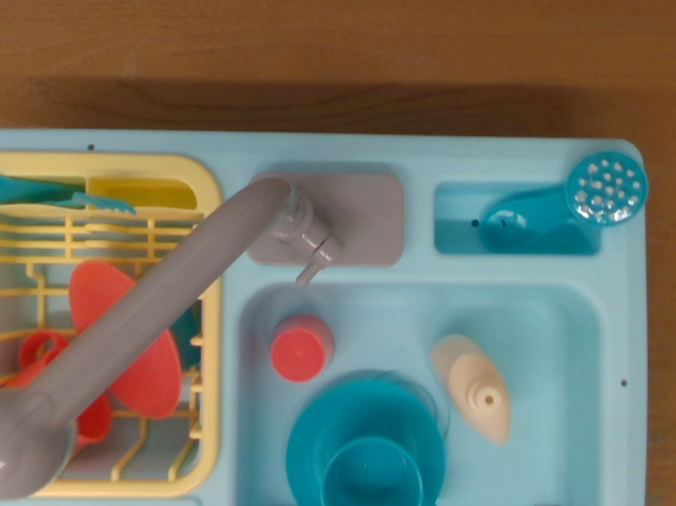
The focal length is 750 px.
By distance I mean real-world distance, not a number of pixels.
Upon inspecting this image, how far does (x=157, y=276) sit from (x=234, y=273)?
6.68 inches

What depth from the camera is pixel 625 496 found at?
1.334ft

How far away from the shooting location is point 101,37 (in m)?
0.514

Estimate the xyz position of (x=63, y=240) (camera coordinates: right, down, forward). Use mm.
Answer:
(-165, -7, 453)

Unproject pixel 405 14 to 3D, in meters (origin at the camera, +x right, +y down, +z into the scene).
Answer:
(0.046, -0.162, 0.516)

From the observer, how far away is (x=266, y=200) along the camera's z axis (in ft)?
0.880

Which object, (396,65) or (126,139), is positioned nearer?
(126,139)

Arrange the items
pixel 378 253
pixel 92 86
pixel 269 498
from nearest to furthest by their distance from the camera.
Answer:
pixel 378 253 < pixel 269 498 < pixel 92 86

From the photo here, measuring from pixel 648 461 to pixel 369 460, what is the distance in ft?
0.652

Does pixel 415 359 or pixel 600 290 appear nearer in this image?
pixel 600 290

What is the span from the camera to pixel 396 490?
453 mm

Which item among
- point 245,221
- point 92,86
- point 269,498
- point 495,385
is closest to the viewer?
point 245,221

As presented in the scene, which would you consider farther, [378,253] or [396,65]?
[396,65]

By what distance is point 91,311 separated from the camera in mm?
432

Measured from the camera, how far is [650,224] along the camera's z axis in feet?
1.699

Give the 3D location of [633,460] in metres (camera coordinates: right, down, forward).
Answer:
(0.161, 0.113, 0.409)

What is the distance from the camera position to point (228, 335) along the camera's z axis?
0.407m

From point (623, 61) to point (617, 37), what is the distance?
1.7 centimetres

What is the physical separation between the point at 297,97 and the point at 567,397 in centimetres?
26.4

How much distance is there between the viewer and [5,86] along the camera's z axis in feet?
1.683

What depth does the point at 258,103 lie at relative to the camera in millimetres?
513

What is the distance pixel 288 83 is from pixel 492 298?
19.9 centimetres

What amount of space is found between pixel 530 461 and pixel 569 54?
10.77 inches
